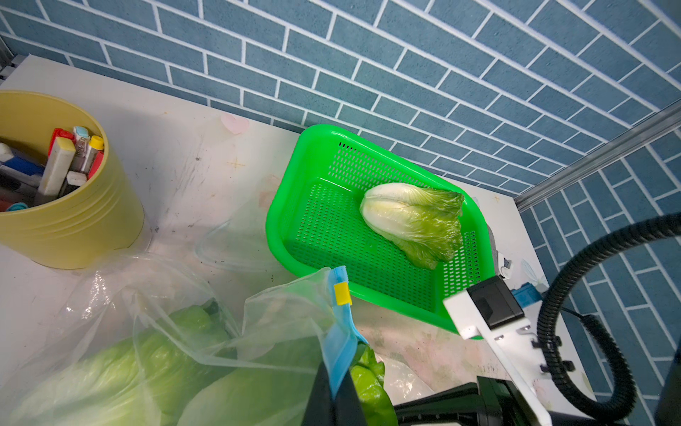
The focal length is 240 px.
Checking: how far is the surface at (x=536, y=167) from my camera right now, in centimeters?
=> 62.5 cm
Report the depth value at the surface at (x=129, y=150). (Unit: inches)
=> 14.6 in
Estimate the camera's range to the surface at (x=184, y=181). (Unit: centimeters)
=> 37.9 cm
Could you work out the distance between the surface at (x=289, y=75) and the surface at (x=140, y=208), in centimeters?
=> 30.9 cm
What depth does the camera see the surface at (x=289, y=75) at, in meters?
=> 0.423 m
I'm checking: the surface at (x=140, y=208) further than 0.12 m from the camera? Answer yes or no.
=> yes
